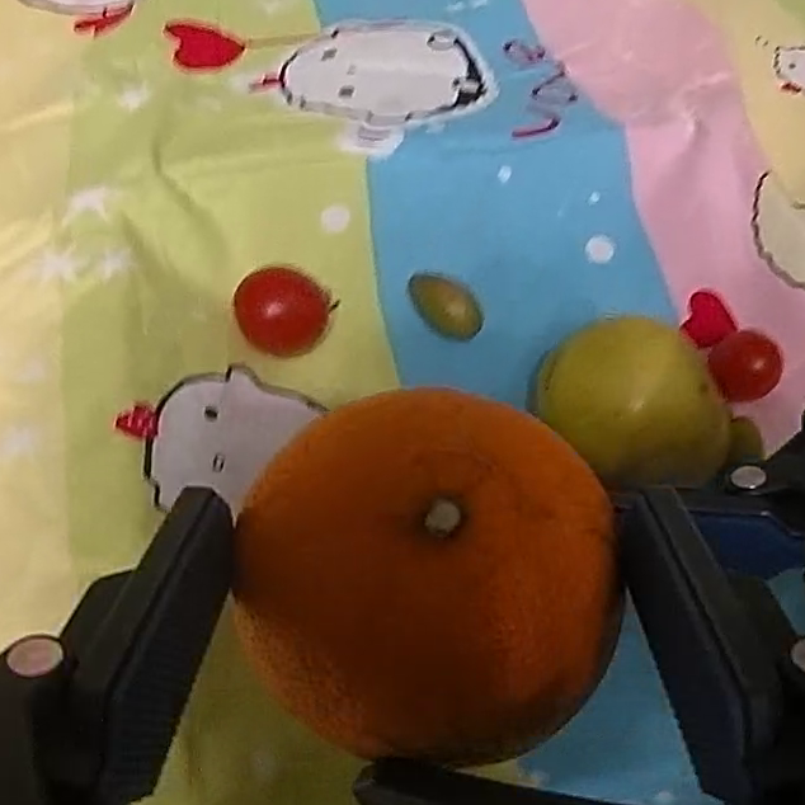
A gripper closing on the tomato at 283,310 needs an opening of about 3 centimeters.
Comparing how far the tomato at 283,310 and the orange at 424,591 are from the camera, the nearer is the orange.
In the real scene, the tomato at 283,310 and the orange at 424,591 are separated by 17 centimeters, point to point.
